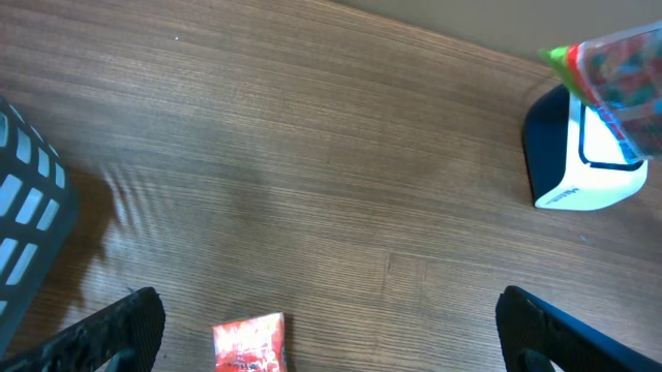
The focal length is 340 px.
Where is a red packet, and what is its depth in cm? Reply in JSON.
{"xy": [249, 339], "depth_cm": 24.2}
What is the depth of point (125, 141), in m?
0.30
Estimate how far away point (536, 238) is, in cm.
34.5
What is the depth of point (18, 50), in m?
0.32
